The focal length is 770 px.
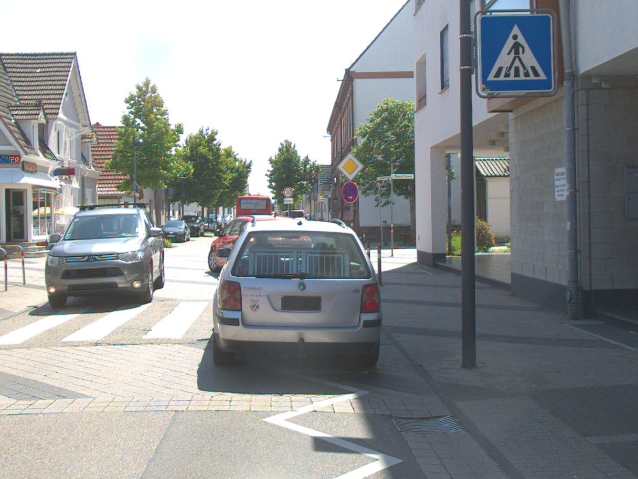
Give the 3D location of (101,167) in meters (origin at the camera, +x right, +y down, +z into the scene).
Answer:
(-14.72, -4.64, 51.82)

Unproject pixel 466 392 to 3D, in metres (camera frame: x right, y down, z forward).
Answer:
(1.31, 1.29, 6.90)

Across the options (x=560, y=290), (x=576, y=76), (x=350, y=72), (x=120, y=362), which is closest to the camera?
(x=120, y=362)

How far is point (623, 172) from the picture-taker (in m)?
10.6

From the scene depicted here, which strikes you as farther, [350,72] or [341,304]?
[350,72]

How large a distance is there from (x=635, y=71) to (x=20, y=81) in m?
32.1

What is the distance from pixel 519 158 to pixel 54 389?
9148 mm

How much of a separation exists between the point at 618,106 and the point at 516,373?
4.88 metres

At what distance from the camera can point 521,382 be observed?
707 cm

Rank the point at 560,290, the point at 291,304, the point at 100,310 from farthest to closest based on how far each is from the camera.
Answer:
the point at 100,310, the point at 560,290, the point at 291,304

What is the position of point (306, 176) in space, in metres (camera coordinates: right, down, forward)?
(-0.77, -3.57, 45.94)

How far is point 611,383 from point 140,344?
5272 mm

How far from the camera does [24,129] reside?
3255 cm

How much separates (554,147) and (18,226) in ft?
85.8

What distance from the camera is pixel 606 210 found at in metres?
10.6

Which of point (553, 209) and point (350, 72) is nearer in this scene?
point (553, 209)

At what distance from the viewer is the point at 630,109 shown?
34.8 ft

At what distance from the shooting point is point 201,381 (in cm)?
721

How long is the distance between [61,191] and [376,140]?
50.8 ft

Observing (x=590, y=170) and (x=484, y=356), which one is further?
(x=590, y=170)

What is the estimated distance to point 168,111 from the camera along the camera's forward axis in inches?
1753

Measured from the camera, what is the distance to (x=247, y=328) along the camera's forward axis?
698 centimetres

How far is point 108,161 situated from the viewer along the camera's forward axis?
44368 millimetres
